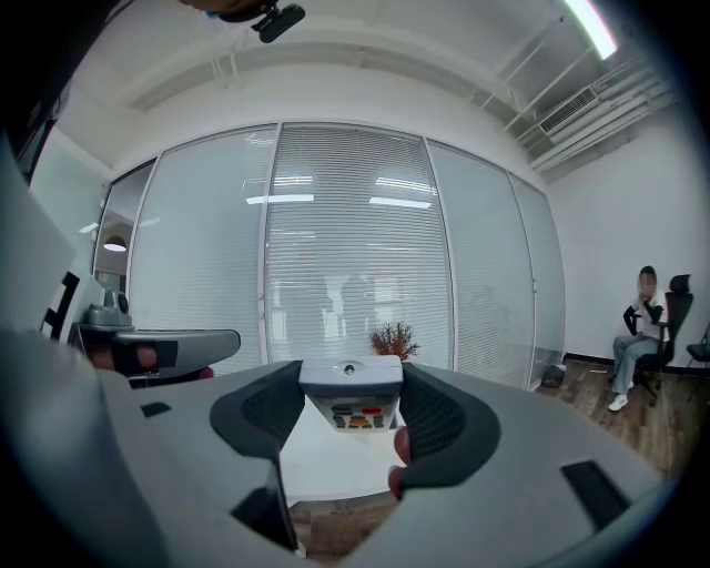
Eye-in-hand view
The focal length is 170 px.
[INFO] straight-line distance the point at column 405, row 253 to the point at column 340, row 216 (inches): 17
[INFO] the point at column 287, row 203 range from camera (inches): 34
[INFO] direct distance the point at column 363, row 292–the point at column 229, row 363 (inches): 32
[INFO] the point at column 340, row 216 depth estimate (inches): 35
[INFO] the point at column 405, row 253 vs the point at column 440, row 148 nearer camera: point at column 405, row 253
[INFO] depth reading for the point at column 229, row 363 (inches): 28
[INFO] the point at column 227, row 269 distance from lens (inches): 30
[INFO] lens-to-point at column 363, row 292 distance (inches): 34
